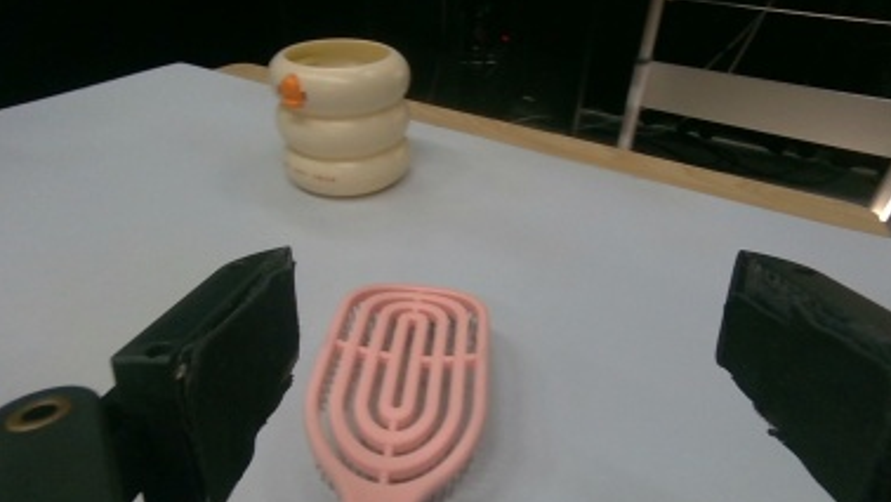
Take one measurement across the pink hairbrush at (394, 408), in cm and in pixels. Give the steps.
Real size ≈ 6.8 cm
Edges: (307, 408), (484, 408)
Apparent size = 484 - 307 = 177 px
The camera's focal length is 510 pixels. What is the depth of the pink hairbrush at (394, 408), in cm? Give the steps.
Depth = focal length * real size / apparent size = 510 * 6.8 / 177 = 19.6 cm
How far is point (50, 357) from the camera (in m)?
0.259
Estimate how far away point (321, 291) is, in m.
0.308
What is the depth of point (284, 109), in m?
0.369
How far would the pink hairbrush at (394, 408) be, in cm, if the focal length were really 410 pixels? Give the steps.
Depth = focal length * real size / apparent size = 410 * 6.8 / 177 = 15.8 cm
